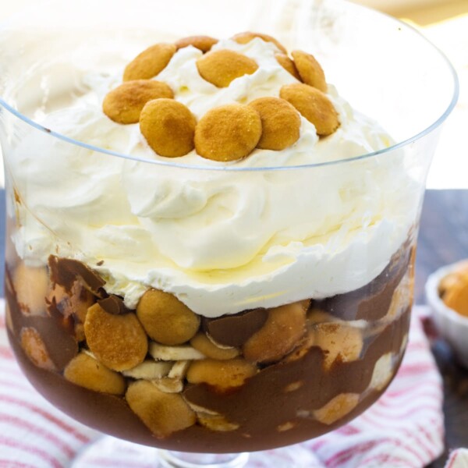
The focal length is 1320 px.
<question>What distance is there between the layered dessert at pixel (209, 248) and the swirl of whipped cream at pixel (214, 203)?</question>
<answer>2.1 centimeters</answer>
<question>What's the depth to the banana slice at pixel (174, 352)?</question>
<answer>59.8 centimeters</answer>
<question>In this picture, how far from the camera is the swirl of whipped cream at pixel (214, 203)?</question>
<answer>59.4 centimeters</answer>
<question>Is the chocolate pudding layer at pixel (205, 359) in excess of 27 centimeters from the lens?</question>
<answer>yes</answer>
